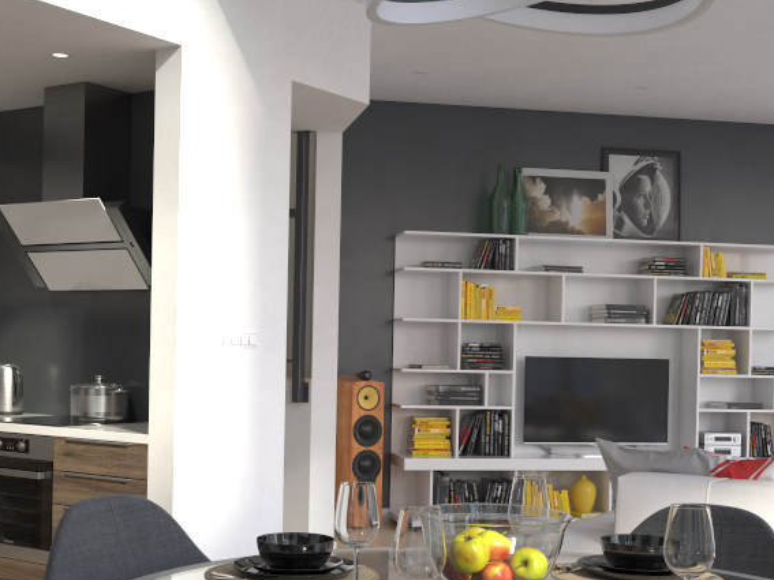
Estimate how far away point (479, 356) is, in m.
8.56
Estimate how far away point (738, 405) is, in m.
8.94
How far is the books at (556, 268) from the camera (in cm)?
867.8
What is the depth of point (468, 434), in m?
8.51
